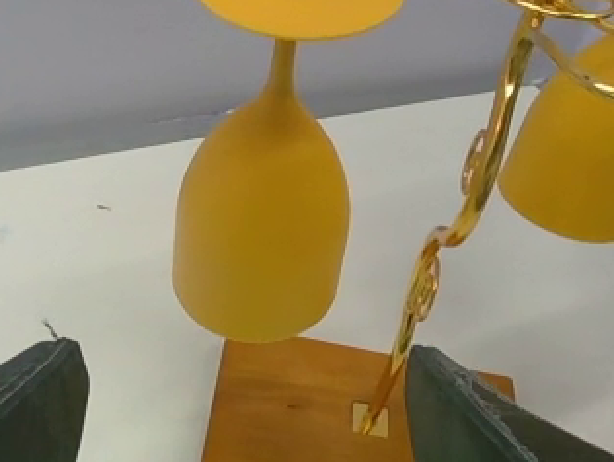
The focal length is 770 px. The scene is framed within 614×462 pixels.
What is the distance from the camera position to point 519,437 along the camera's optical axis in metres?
0.094

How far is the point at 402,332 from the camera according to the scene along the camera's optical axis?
0.463 m

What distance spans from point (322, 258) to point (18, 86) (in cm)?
43.1

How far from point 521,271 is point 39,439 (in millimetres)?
618

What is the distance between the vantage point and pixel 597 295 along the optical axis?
27.07 inches

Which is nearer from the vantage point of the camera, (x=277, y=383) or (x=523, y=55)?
(x=523, y=55)

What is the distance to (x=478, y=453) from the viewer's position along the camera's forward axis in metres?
0.095

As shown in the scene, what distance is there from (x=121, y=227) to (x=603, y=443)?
409 millimetres

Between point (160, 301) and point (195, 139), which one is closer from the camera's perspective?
point (160, 301)

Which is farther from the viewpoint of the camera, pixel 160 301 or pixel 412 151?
pixel 412 151

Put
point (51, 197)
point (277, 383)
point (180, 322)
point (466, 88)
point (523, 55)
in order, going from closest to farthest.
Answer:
point (523, 55)
point (277, 383)
point (180, 322)
point (51, 197)
point (466, 88)

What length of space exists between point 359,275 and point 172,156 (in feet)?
0.696

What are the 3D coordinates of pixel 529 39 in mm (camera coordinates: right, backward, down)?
(94, -333, -81)

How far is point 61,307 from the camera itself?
552 millimetres

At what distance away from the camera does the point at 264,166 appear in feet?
0.986

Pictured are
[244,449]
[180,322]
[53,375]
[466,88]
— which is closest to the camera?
[53,375]

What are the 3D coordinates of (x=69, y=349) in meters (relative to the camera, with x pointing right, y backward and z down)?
(-0.043, -0.136, 0.022)

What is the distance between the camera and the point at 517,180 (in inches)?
17.44

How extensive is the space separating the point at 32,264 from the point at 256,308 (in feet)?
0.999

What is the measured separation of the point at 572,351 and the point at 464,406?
1.837ft

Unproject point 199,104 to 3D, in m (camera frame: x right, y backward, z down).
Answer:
(-0.108, -0.768, -0.126)

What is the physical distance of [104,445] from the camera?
474 millimetres

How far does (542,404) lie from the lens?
0.577 metres
